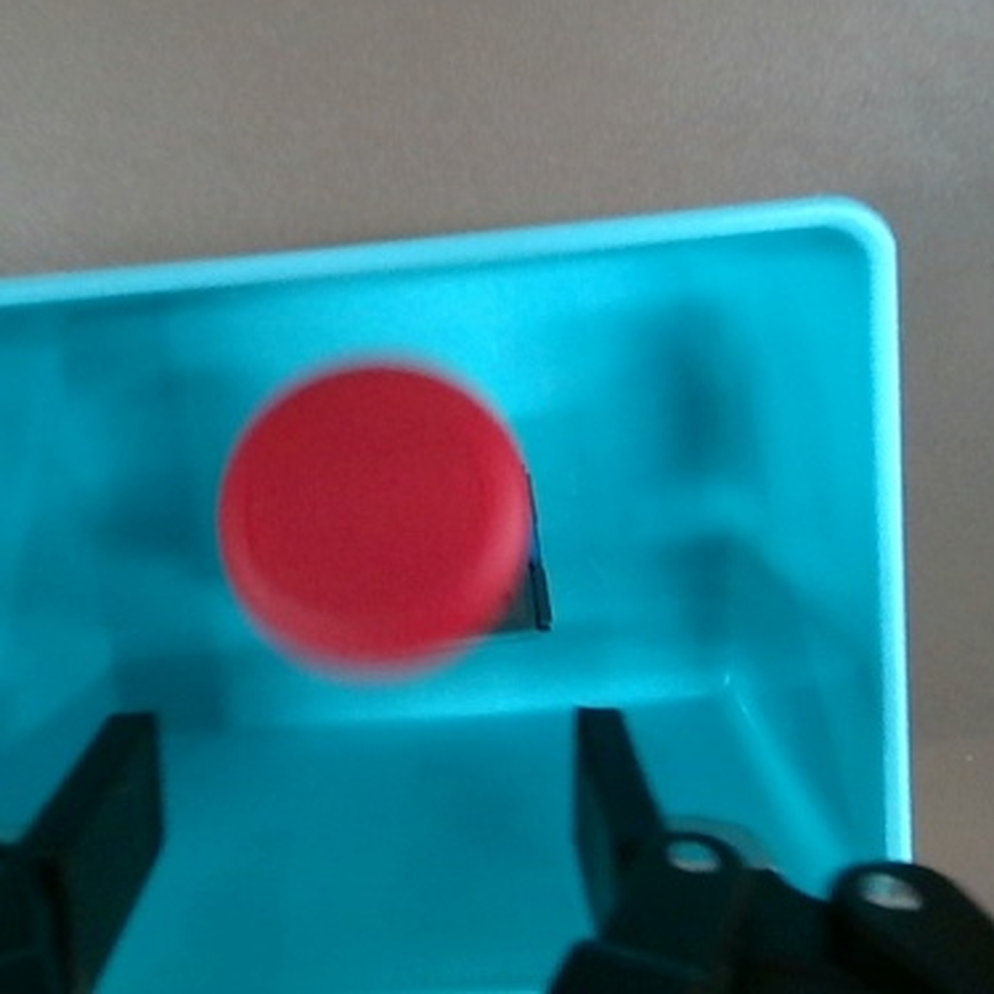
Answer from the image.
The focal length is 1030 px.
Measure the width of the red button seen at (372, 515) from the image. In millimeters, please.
31 millimeters.
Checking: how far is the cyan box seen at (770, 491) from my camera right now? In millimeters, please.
175 millimeters.
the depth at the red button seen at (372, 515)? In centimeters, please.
10 centimeters.
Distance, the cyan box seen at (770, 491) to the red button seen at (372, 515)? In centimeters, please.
10 centimeters.
